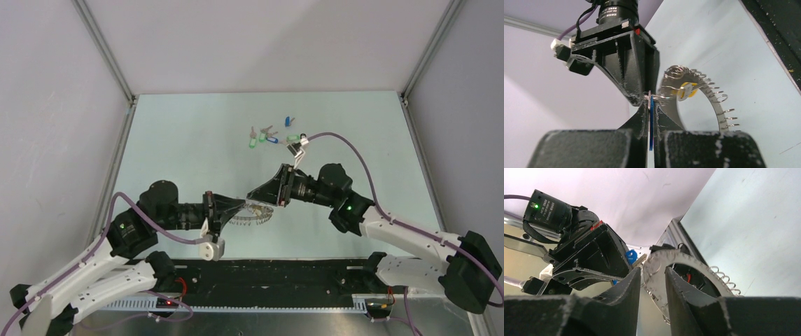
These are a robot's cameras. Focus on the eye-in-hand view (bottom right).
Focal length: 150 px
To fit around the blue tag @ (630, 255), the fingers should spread 1.3 centimetres.
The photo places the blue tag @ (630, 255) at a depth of 18.1 centimetres.
